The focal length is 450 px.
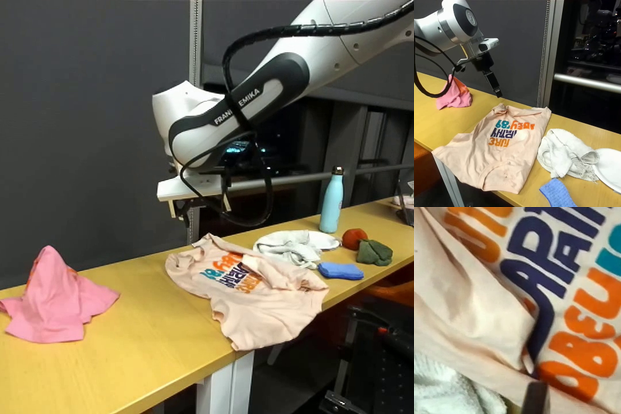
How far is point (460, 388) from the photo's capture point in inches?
14.84

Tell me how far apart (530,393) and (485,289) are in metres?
0.193

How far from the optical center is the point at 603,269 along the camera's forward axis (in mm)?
304

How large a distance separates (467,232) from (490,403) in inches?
5.80

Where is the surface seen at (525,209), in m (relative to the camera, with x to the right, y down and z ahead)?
(0.006, -0.065, 0.303)

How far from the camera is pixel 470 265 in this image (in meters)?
0.332

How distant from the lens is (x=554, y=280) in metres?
0.322

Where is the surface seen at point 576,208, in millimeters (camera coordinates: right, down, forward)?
(38, -64, 289)

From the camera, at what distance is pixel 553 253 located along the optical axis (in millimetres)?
312

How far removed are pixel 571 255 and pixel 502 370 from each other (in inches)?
4.05

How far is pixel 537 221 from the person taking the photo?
30.4cm

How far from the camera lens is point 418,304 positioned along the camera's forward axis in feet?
1.138

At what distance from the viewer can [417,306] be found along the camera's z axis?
347 millimetres

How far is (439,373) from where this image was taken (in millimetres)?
382

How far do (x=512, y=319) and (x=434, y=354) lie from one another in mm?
71

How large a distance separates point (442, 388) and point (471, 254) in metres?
0.118

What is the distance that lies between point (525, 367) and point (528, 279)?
7.0cm

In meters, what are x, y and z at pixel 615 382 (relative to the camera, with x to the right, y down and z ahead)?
(0.077, 0.057, 0.350)
